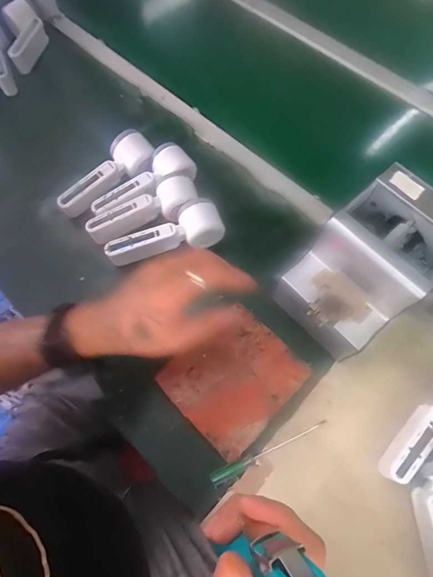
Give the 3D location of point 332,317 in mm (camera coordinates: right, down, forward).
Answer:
(137, 34, 399)

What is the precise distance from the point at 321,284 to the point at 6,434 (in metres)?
0.538

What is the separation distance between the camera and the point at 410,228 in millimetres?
393

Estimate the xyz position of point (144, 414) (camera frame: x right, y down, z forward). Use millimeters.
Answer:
(-90, 158, 424)

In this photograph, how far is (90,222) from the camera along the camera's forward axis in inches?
18.71

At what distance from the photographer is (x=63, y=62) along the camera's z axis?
0.634 meters

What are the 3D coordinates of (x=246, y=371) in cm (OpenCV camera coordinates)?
(3.6, 10.1, 41.1)

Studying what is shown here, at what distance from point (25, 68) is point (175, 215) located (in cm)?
41.0

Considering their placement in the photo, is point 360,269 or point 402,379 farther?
point 402,379

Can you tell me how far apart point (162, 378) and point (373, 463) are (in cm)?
27.2

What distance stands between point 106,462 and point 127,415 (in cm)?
18.2

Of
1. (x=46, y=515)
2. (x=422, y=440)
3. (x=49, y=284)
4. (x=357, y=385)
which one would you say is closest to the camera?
(x=422, y=440)

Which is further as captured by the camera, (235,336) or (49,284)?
(49,284)

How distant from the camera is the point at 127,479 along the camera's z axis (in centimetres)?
54.0

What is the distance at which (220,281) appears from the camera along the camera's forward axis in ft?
1.046

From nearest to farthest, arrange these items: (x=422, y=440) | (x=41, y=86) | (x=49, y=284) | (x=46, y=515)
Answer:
(x=422, y=440)
(x=46, y=515)
(x=49, y=284)
(x=41, y=86)

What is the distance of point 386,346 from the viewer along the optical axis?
45.3cm

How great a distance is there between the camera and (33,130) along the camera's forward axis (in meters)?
0.757

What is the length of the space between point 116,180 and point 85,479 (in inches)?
17.89

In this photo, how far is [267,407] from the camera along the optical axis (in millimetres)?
394

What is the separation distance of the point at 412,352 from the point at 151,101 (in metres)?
0.565

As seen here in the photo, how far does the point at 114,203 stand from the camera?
485mm
